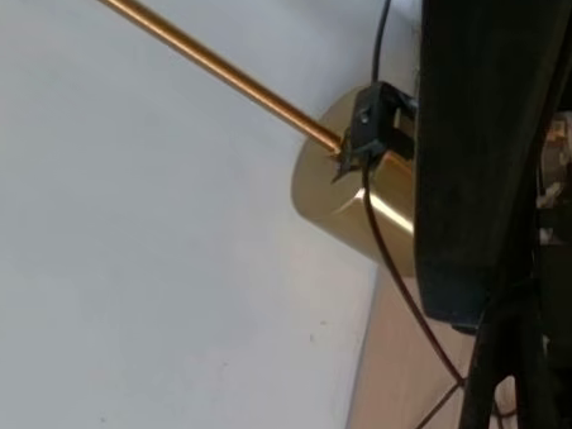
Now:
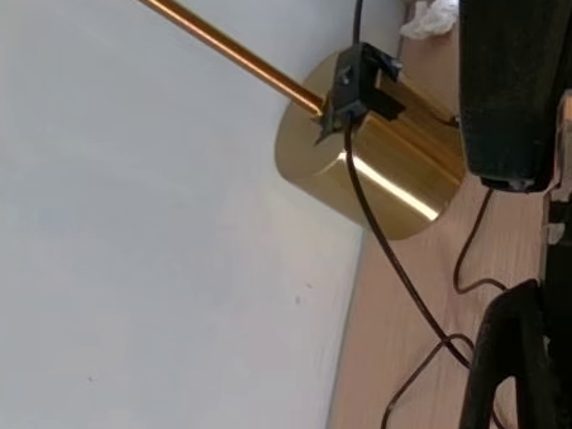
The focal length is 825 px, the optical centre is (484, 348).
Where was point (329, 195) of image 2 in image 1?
[346, 233]
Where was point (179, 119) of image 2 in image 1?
[196, 157]
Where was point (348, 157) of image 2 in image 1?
[366, 195]
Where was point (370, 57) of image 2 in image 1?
[388, 96]
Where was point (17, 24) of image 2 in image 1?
[37, 64]
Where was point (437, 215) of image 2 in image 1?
hidden
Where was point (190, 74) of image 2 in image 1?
[208, 111]
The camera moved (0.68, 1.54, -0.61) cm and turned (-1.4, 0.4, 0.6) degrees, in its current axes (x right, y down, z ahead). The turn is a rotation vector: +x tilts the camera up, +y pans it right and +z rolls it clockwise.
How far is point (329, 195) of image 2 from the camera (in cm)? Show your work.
Match in image 1: (346, 233)
Lens distortion: small
With the camera's turn undone = (346, 233) rotated by (1.4, -0.4, -0.6) degrees = (338, 214)
Parallax in y = 214 - 195 = 19 px
Pixels from centre = 214 - 348 = -134 px
Depth = (focal length * move down - pixels from centre * move ahead) / parallax = (825 * 1.54 - (-134) * (-0.61)) / 19 = (1270.5 - 81.74) / 19 = 1188.76 / 19 = 62.6 cm
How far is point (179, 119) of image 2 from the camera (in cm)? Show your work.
Match in image 1: (196, 157)
Lens distortion: small
With the camera's turn undone = (196, 157) rotated by (1.4, -0.4, -0.6) degrees = (186, 138)
Parallax in y = 138 - 119 = 19 px
Pixels from centre = 138 - 348 = -210 px
Depth = (focal length * move down - pixels from centre * move ahead) / parallax = (825 * 1.54 - (-210) * (-0.61)) / 19 = (1270.5 - 128.1) / 19 = 1142.4 / 19 = 60.1 cm
